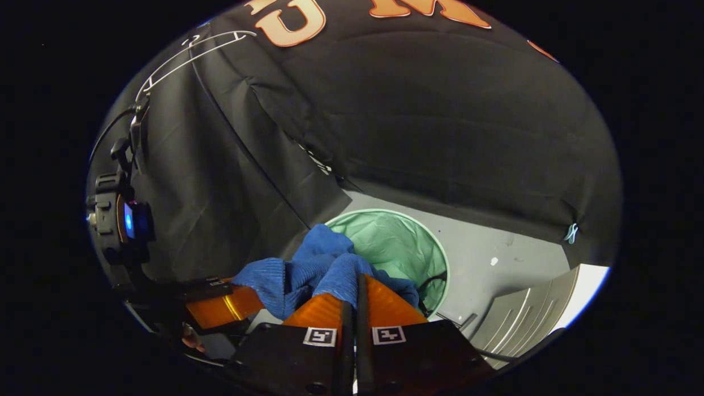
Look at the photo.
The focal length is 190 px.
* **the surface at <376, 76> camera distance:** 0.480 m
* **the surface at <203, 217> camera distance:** 0.701 m
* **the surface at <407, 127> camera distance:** 0.620 m
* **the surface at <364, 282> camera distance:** 0.126 m
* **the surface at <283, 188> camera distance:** 0.920 m
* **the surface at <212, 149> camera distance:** 0.629 m
